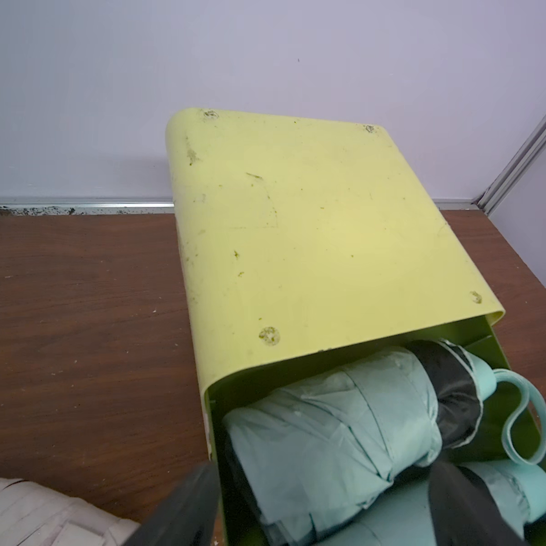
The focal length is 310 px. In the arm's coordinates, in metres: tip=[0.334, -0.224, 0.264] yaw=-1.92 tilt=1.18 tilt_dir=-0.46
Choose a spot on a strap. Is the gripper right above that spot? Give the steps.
Strap: pixel (506, 376)
Spot straight below the gripper: (289, 495)
Error right in the picture ~ 0.142 m
Error up in the picture ~ 0.069 m
Picture right, in the arm's axes = (cos(yaw), sin(yaw)) = (cos(-1.92), sin(-1.92)) = (-0.342, -0.940)
Picture up, in the arm's axes = (-sin(yaw), cos(yaw)) = (0.940, -0.342)
Move = error right * picture right + error up * picture up = 0.142 * (-0.342, -0.940) + 0.069 * (0.940, -0.342) = (0.016, -0.157) m
Target = tip + move = (0.334, -0.224) + (0.016, -0.157) = (0.350, -0.381) m
Distance to move = sqrt(0.016**2 + (-0.157)**2) = 0.158 m
Lined up (within 0.02 m)? 0.158 >= 0.02, so no
